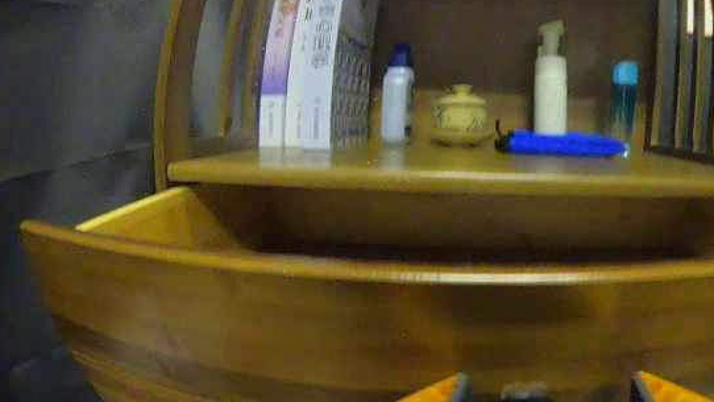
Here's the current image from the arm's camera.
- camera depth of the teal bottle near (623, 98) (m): 0.451
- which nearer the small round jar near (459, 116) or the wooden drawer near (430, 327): wooden drawer
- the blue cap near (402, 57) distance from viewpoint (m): 0.483
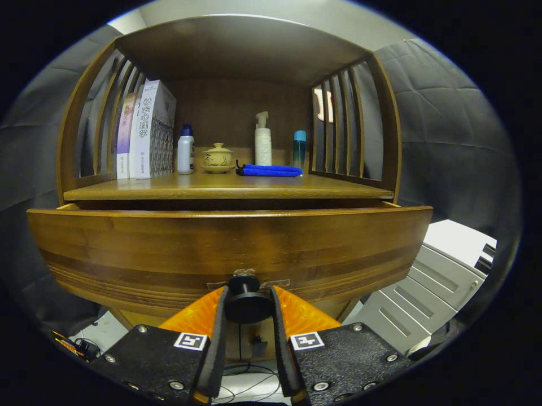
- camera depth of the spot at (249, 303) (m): 0.107
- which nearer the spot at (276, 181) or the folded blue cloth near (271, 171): spot at (276, 181)
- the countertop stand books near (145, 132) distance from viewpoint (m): 0.265
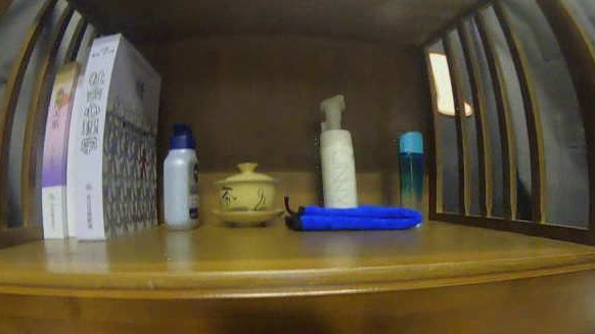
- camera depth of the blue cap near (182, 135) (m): 0.369
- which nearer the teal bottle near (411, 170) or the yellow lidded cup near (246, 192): yellow lidded cup
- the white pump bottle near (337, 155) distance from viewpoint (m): 0.423
